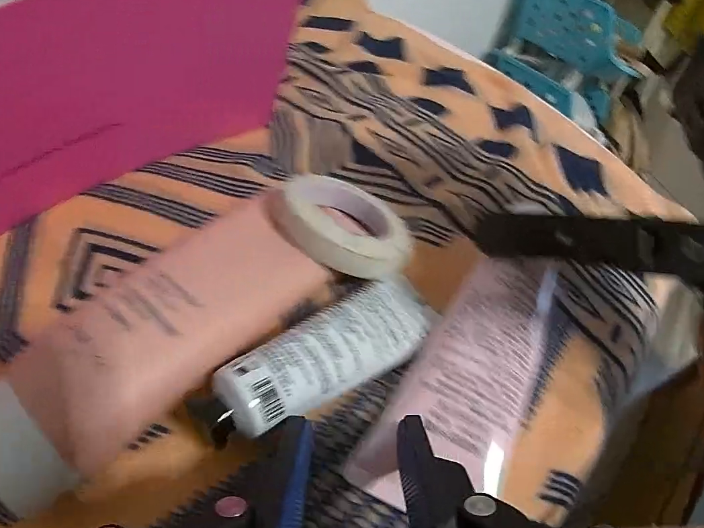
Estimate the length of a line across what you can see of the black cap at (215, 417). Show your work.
Physical size ≈ 1.5 cm
Edge pixels: (198, 397), (230, 436)
Apparent size = sqrt((230 - 198)^2 + (436 - 397)^2) = 50 px
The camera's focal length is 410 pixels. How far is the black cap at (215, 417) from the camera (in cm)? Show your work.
Distance = focal length * physical size / apparent size = 410 * 1.5 / 50 = 12.3 cm
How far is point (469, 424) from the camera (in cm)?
12.9
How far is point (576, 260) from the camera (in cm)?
14.0
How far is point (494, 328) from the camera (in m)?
0.150
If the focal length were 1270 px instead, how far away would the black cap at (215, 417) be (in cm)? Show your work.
Distance = focal length * physical size / apparent size = 1270 * 1.5 / 50 = 38.1 cm
